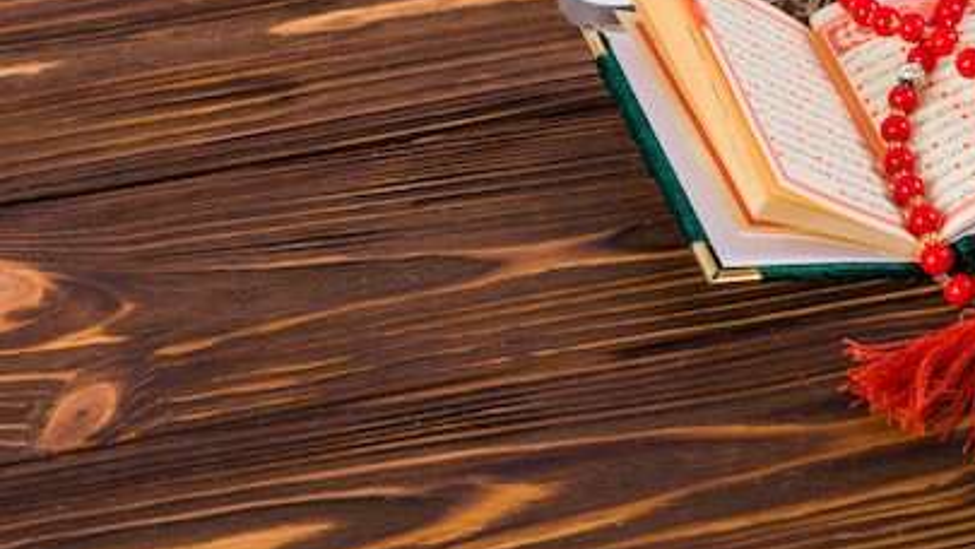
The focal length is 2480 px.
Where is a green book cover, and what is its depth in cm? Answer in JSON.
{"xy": [708, 191], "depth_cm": 72.9}
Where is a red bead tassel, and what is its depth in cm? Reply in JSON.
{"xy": [942, 372], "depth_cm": 69.4}
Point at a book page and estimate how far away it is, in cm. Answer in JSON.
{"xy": [966, 116], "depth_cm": 75.5}
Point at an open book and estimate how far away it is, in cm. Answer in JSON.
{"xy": [819, 119], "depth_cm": 74.3}
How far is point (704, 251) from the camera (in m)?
0.717
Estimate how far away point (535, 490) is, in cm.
67.0
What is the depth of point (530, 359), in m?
0.701
